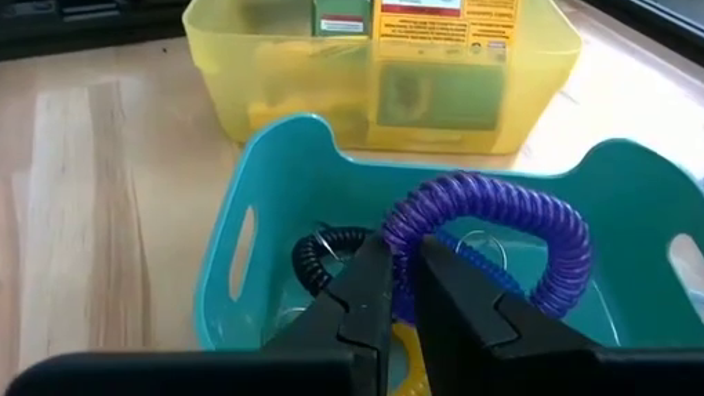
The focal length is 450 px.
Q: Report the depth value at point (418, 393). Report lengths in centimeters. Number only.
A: 15
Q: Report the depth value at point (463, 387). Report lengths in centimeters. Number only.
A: 7
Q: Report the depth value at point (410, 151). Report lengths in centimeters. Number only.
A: 24
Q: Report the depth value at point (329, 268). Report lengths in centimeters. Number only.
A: 17
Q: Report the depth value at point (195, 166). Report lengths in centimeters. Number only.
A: 23
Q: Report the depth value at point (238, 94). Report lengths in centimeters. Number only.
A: 22
